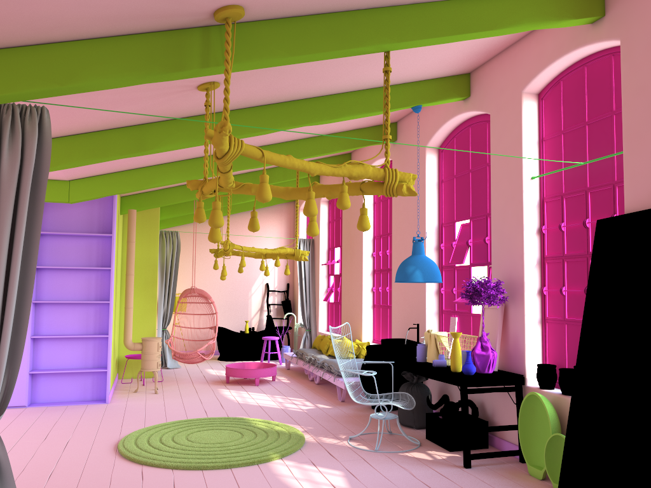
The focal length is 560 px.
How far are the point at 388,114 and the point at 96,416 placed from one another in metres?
5.35

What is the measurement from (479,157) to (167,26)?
4.26 m

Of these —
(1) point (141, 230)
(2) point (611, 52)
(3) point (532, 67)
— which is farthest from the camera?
(1) point (141, 230)

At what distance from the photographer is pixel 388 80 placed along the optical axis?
4.12 m

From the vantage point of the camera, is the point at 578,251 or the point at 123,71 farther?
the point at 578,251

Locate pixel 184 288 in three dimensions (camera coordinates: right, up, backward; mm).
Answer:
(-3375, -914, -13451)

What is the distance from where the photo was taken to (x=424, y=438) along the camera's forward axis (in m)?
6.15

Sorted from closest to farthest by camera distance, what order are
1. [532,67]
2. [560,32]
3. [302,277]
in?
[560,32] < [532,67] < [302,277]

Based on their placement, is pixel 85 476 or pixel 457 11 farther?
pixel 85 476

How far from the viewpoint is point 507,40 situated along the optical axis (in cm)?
556

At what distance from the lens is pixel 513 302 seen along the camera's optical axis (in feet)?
18.4

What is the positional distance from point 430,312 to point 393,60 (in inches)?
135

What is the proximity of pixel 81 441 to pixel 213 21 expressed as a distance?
4.51 metres

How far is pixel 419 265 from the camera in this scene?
605 centimetres

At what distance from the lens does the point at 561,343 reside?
527 centimetres

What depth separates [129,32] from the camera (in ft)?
11.3

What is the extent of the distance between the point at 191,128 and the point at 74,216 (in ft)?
11.2

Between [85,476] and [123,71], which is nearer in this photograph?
[123,71]

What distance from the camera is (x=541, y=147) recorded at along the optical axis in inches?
220

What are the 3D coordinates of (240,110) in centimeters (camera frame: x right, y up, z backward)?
(-86, 142, -570)

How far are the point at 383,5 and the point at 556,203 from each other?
262 centimetres

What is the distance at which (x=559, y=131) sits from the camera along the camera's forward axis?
17.6 ft

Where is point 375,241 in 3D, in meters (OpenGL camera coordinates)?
(0.86, 0.16, -9.69)
